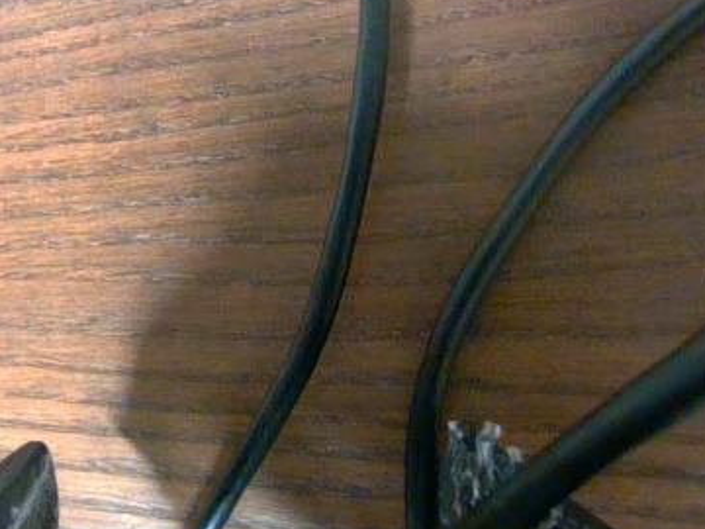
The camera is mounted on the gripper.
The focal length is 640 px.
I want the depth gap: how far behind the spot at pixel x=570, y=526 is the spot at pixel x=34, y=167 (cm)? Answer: 4.0
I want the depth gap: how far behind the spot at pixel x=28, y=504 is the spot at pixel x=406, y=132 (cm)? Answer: 2.4
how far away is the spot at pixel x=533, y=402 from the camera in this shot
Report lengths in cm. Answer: 9.8
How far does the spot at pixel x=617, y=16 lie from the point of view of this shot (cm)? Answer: 9.8
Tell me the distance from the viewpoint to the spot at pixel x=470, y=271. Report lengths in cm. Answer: 9.8
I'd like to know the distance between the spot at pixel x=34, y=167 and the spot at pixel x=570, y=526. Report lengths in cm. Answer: 10.2
